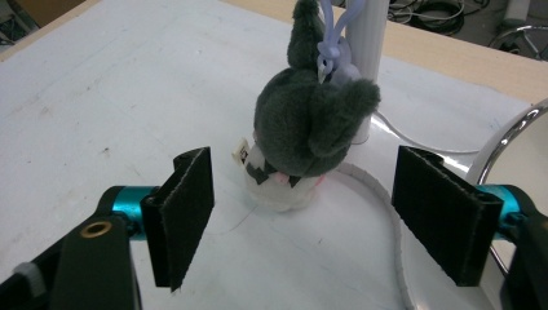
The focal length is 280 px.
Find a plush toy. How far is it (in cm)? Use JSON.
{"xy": [313, 110], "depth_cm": 13.0}
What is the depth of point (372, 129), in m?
0.224
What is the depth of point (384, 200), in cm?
20.1
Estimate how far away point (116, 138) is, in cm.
28.6
